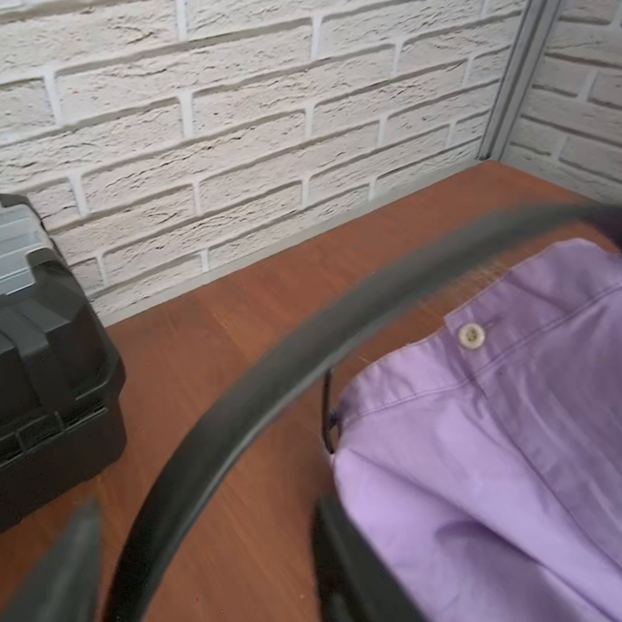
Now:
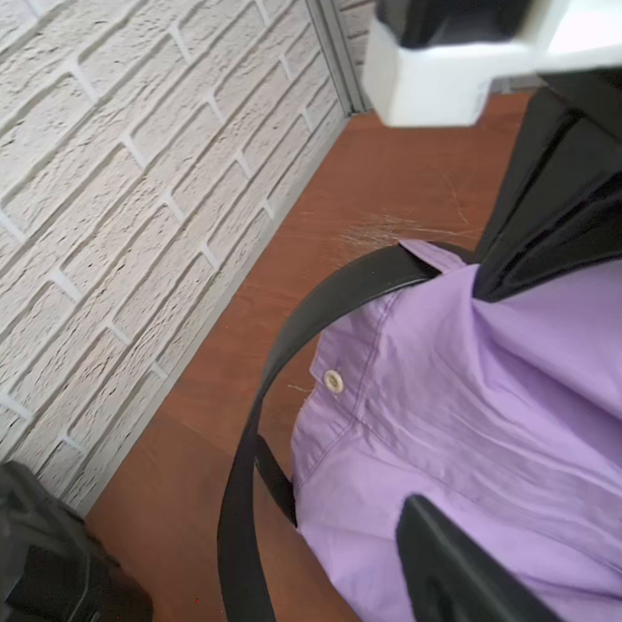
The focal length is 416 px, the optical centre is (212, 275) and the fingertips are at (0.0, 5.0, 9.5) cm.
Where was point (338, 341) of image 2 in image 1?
[514, 296]
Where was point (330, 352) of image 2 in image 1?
[489, 306]
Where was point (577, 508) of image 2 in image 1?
out of view
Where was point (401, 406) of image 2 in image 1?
[546, 386]
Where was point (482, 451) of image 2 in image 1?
[619, 465]
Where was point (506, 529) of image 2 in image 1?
[583, 549]
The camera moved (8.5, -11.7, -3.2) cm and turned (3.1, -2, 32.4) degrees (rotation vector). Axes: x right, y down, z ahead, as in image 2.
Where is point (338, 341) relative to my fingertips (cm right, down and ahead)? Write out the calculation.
Match in image 1: (514, 296)
Lens distortion: small
With the camera's turn undone = (514, 296) rotated by (-3.1, 2, -32.4) degrees = (503, 146)
Shift in y = 146 - 341 = -195 px
Pixels from centre = 146 - 275 = -129 px
Depth = (focal length * move down - pixels from centre * move ahead) / shift = (416 * (-11.7) - (-129) * (-3.2)) / (-195) = (-4867.2 - 412.8) / (-195) = -5280 / (-195) = 27.1 cm
Right of the camera ≈ 8.3 cm
Down from the camera ≈ 4.0 cm
From the fingertips = (right, down, depth) - fingertips = (8.3, 4.0, 27.1) - (0.0, 5.0, 9.5) = (8.3, -1.0, 17.6) cm
Would closing now pinch that exact spot? no
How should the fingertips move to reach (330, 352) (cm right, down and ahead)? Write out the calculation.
Match in image 1: (489, 306)
Lens distortion: small
With the camera's turn undone = (489, 306) rotated by (-3.1, 2, -32.4) degrees = (487, 168)
Shift in y = 168 - 352 = -184 px
Pixels from centre = 168 - 275 = -107 px
Depth = (focal length * move down - pixels from centre * move ahead) / shift = (416 * (-11.7) - (-107) * (-3.2)) / (-184) = (-4867.2 - 342.4) / (-184) = -5209.6 / (-184) = 28.3 cm
Right of the camera ≈ 8.0 cm
Down from the camera ≈ 4.9 cm
From the fingertips = (right, down, depth) - fingertips = (8.0, 4.9, 28.3) - (0.0, 5.0, 9.5) = (8.0, -0.1, 18.8) cm
Would closing now pinch that exact spot? no
